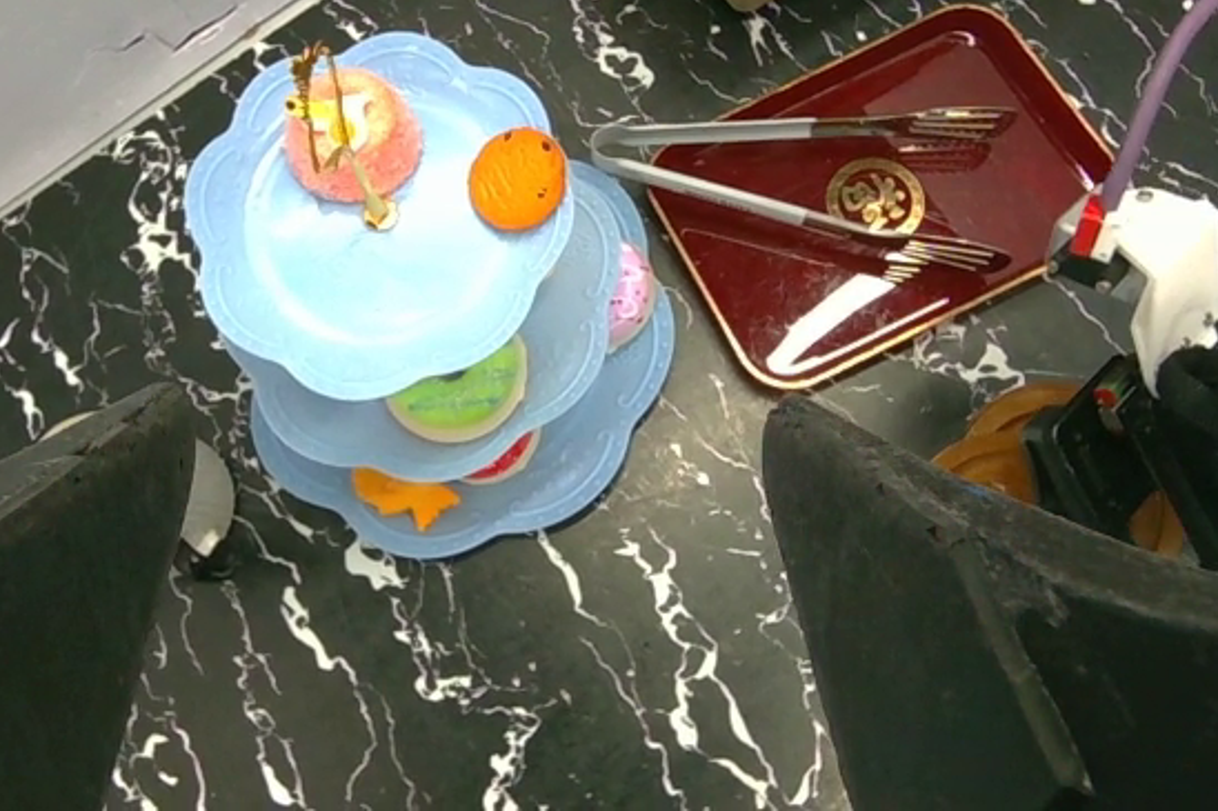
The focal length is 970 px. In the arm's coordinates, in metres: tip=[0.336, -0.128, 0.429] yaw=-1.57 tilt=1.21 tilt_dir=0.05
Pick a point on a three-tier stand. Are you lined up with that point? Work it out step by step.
Three-tier stand: pixel (343, 267)
Going straight down, the gripper lands at: (590, 553)
Gap right in the picture: about -0.087 m
Gap up in the picture: about 0.100 m
Picture right, in the arm's axes = (cos(yaw), sin(yaw)) = (cos(-1.57), sin(-1.57)) = (0.001, -1.000)
Picture up, in the arm's axes = (-sin(yaw), cos(yaw)) = (1.000, 0.001)
Move = gap right * picture right + gap up * picture up = -0.087 * (0.001, -1.000) + 0.100 * (1.000, 0.001) = (0.100, 0.087) m
Target = tip + move = (0.336, -0.128) + (0.100, 0.087) = (0.436, -0.041) m
Distance to move = sqrt(0.100^2 + 0.087^2) = 0.133 m
Lined up (within 0.02 m)? 0.133 >= 0.02, so no
